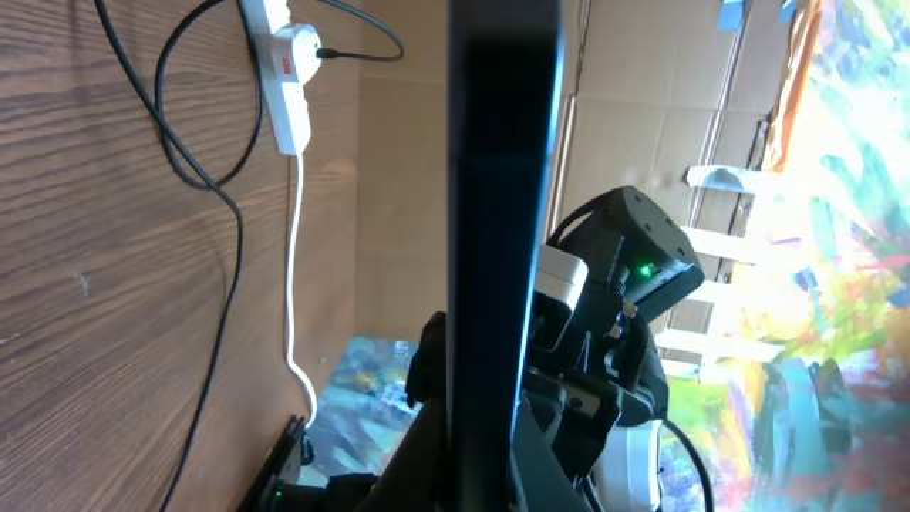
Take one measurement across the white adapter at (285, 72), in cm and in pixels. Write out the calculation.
Actual span ~ 6.3 cm
Opposite edges: (262, 79), (319, 64)
Span in pixels = sqrt((319 - 262)**2 + (79 - 64)**2) = 59 px
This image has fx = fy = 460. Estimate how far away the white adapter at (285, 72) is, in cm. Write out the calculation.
Distance from the camera = focal length * actual span / span in pixels = 460 * 6.3 / 59 = 49.1 cm
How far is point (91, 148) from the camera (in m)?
0.29
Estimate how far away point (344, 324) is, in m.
1.01
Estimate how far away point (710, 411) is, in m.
1.19
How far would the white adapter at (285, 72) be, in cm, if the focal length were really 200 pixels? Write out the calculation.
Distance from the camera = focal length * actual span / span in pixels = 200 * 6.3 / 59 = 21.4 cm
